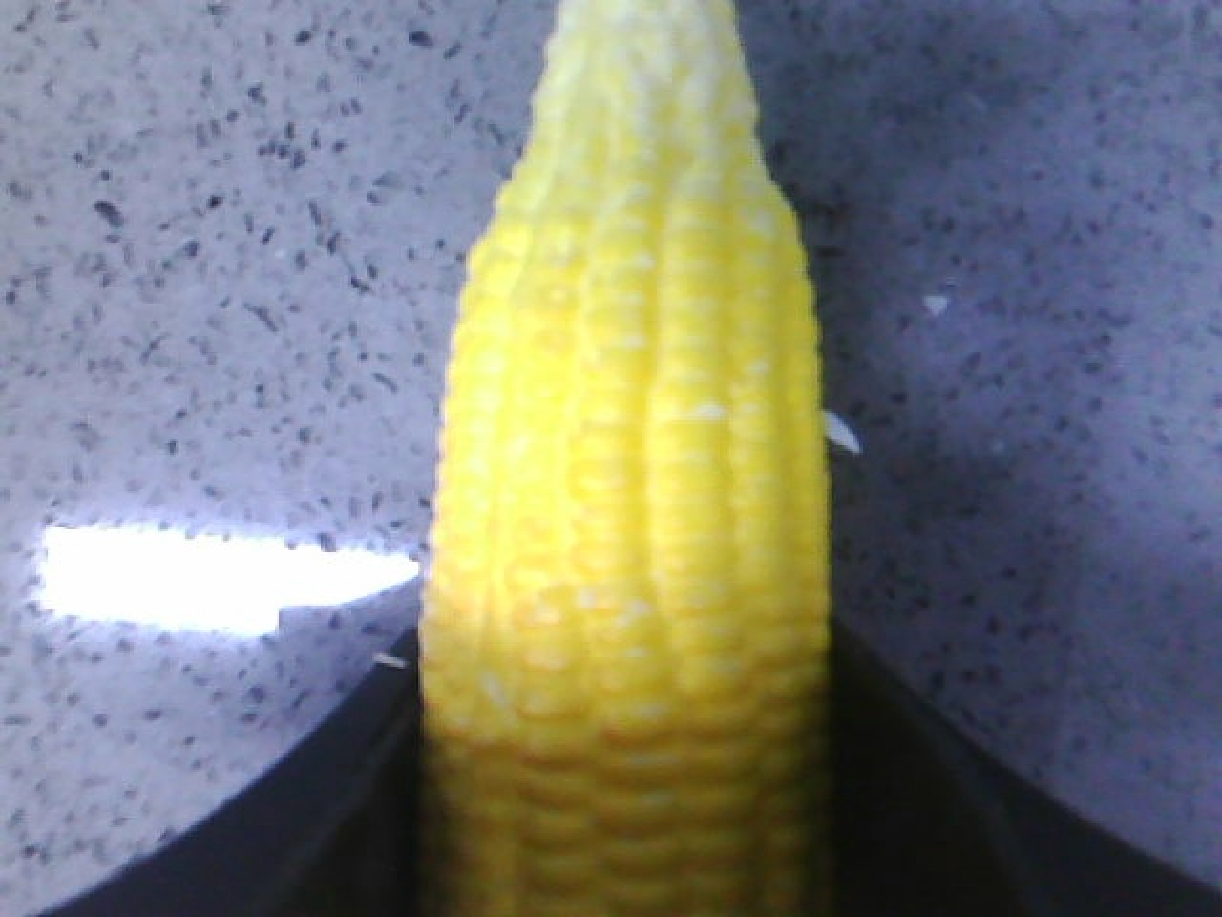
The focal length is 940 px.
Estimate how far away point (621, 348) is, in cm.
9.1
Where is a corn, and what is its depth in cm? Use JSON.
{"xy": [625, 621], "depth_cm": 8.6}
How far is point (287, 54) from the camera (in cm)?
13.1
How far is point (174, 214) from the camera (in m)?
0.133
